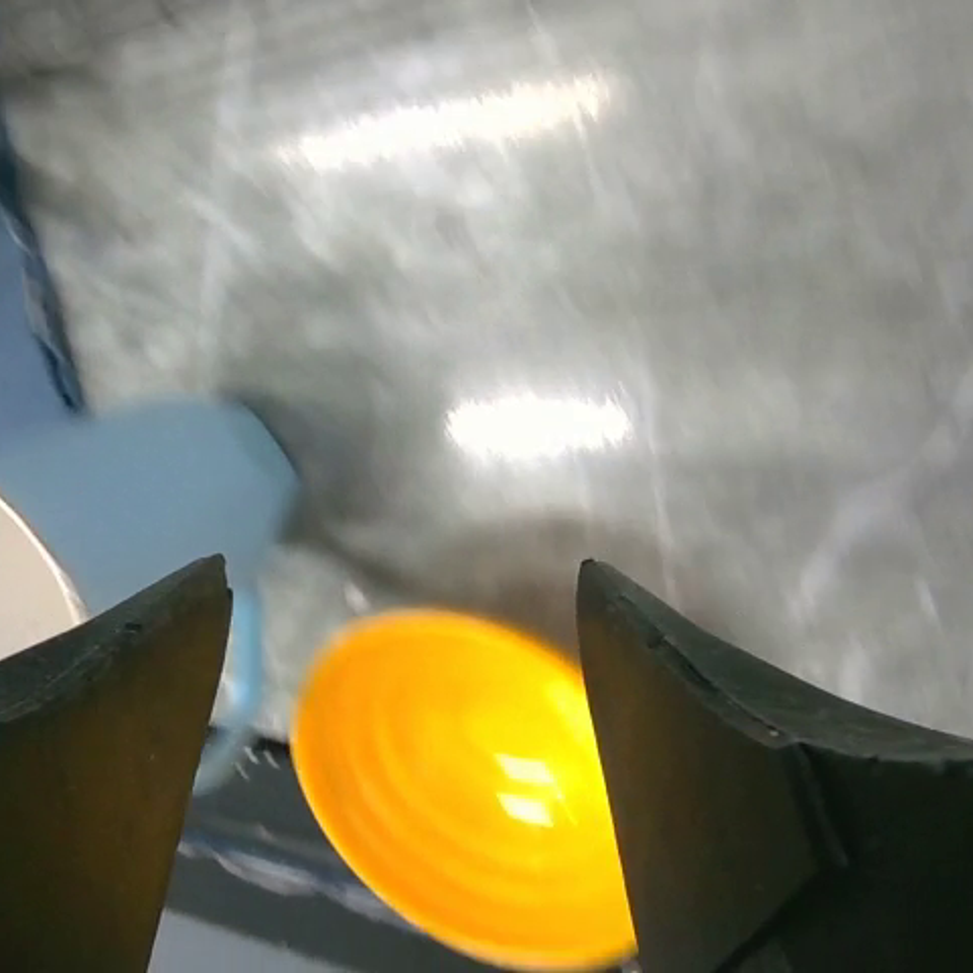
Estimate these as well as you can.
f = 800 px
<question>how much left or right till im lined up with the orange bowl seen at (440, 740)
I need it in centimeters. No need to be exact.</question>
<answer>right: 1 cm</answer>
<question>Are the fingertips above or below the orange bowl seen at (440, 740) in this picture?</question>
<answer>above</answer>
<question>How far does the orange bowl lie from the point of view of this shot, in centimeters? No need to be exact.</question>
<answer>~28 cm</answer>
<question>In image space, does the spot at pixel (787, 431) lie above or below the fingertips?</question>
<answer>above</answer>
